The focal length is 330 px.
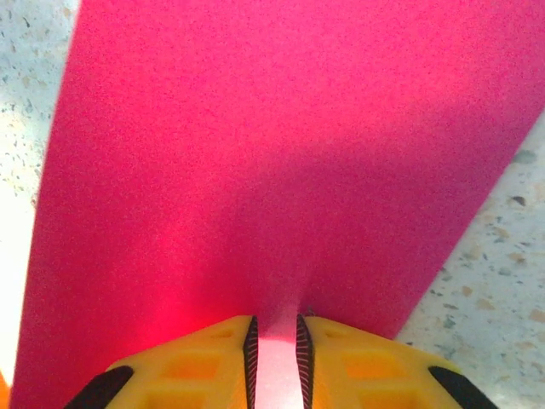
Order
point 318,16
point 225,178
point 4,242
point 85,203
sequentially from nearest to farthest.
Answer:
point 318,16, point 225,178, point 85,203, point 4,242

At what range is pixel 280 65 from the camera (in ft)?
0.25

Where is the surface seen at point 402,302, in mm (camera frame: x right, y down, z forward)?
(30, 22, 78)

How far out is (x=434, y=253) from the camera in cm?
7.2

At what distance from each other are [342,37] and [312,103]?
1.4 cm

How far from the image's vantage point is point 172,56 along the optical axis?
87mm

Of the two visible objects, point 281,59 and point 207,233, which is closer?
point 281,59

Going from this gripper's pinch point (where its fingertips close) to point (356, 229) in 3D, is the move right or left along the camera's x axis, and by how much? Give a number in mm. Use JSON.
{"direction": "right", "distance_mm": 18}

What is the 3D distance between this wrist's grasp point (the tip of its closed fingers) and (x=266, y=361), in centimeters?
1.6

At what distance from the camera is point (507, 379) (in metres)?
0.07

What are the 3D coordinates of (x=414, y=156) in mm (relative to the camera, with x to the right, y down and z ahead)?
(29, -11, 68)

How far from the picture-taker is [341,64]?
0.07 metres

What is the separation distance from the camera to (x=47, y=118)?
11.6 cm

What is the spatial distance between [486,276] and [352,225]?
0.03 metres

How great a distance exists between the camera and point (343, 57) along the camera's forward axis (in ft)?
0.23

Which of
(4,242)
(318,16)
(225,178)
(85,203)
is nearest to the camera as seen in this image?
(318,16)

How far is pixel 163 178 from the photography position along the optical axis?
0.10 m

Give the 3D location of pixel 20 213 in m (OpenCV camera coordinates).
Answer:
(-0.109, 0.002, 0.142)

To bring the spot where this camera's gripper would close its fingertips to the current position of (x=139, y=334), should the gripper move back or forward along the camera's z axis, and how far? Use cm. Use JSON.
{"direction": "forward", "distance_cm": 2.7}

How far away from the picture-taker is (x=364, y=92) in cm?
6.9

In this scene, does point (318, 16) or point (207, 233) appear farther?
point (207, 233)

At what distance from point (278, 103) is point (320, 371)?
0.06 m

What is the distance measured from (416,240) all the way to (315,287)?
29mm

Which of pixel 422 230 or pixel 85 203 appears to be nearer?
pixel 422 230

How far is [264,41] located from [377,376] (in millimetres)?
77

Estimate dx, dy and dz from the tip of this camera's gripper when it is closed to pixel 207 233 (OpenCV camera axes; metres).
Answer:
(-0.021, -0.027, 0.005)
